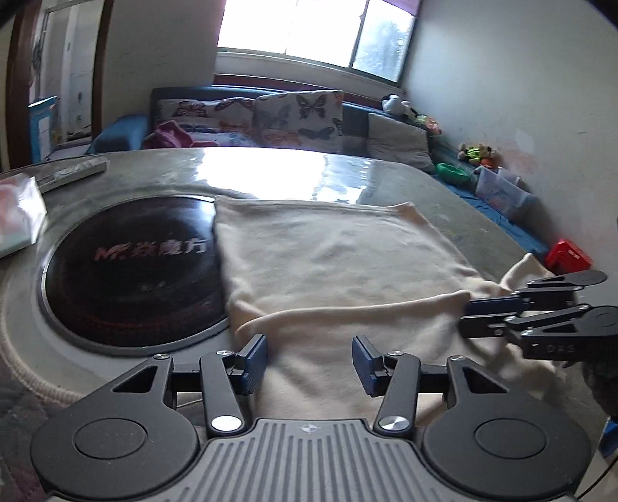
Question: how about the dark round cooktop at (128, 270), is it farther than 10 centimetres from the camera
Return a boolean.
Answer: true

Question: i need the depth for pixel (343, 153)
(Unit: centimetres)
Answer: 202.2 centimetres

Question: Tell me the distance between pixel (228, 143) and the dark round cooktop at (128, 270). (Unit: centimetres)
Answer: 143.6 centimetres

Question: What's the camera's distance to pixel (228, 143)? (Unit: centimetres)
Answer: 143.4 centimetres

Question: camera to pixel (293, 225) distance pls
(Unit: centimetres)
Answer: 31.3 centimetres

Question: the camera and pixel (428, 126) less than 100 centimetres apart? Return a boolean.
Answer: false

